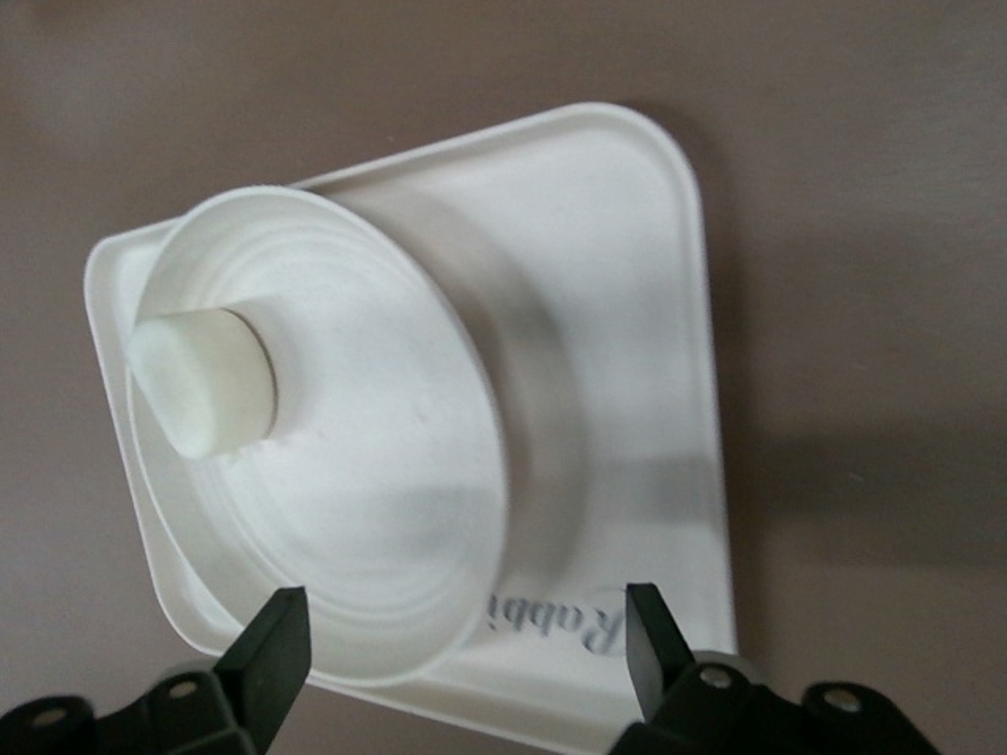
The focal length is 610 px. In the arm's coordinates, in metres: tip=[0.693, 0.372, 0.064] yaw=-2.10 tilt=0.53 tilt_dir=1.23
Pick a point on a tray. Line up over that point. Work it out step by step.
Tray: at (554, 224)
Where the gripper would land: (563, 514)
Gap right in the image ≈ -0.003 m
Gap up in the image ≈ 0.101 m
Image right, in the arm's axes = (cos(yaw), sin(yaw)) = (cos(-2.10), sin(-2.10)) = (-0.505, -0.863)
Image up, in the arm's axes = (-sin(yaw), cos(yaw)) = (0.863, -0.505)
Move = gap right × image right + gap up × image up = -0.003 × (-0.505, -0.863) + 0.101 × (0.863, -0.505) = (0.089, -0.048) m
Target = tip + move = (0.693, 0.372) + (0.089, -0.048) = (0.782, 0.324) m
Distance to move = √(0.089² + (-0.048)²) = 0.101 m
Lined up before the move (within 0.02 m)? 0.101 ≥ 0.02, so no
